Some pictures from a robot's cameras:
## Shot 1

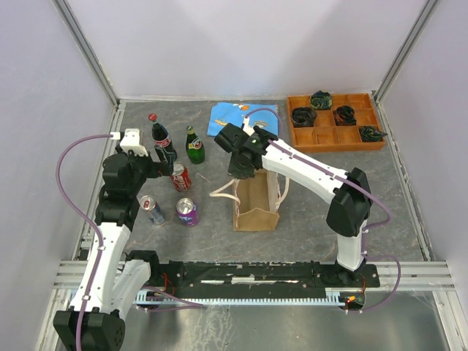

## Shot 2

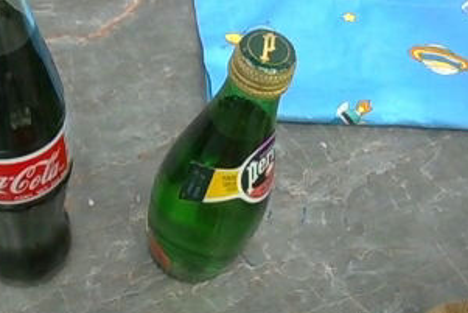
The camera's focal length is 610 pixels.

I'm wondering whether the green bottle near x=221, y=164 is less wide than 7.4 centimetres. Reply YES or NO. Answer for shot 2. YES
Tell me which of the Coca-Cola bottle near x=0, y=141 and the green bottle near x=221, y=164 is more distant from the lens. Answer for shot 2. The green bottle lies farther out.
